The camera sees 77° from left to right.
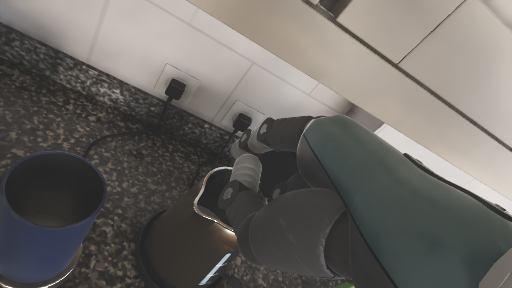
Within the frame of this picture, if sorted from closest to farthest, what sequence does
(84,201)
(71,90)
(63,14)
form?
(84,201)
(63,14)
(71,90)

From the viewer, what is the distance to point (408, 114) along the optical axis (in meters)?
0.287

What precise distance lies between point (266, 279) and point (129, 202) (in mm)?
332

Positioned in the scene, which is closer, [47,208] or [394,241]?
[394,241]

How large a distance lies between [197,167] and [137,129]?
0.167 meters

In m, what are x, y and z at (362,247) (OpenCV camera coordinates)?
(0.027, 0.026, 0.082)

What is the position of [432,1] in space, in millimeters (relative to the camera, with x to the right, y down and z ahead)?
(121, -98, 221)

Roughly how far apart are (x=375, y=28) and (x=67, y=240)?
39.8 cm

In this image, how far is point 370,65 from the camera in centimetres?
25.4

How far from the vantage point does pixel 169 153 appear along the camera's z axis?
77.0 cm

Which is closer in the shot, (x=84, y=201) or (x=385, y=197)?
(x=385, y=197)

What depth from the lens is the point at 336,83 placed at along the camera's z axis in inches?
10.44

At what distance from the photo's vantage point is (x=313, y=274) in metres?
0.103

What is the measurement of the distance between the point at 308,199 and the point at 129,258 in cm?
55.2

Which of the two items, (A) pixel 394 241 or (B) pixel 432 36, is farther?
(B) pixel 432 36

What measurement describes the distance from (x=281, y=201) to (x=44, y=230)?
34.0cm

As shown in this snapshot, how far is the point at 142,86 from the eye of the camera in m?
0.735

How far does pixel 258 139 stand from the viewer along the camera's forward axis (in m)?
0.186

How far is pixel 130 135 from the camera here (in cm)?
73.8

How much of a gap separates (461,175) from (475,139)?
53.1 centimetres

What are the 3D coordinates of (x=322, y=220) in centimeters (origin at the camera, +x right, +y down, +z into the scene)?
(2.0, 2.3, 9.6)

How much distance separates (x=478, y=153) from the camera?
31.9cm

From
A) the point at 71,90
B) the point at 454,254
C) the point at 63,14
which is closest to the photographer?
the point at 454,254
